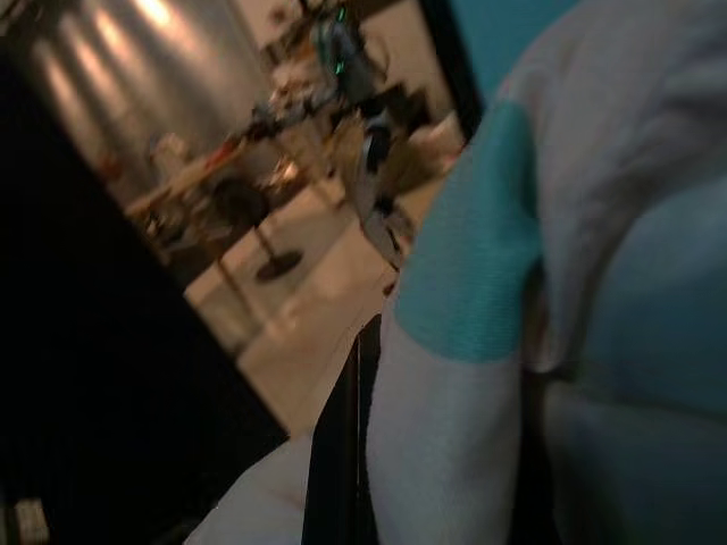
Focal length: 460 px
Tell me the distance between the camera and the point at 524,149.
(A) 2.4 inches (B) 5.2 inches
A

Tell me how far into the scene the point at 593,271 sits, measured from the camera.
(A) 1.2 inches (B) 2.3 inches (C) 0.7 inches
B

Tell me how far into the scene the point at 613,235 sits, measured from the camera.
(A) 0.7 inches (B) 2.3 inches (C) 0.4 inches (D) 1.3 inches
B

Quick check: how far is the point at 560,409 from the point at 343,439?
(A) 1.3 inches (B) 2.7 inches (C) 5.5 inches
A

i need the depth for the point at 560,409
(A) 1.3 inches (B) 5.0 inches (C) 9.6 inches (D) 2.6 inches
D

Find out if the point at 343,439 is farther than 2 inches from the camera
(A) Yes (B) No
A

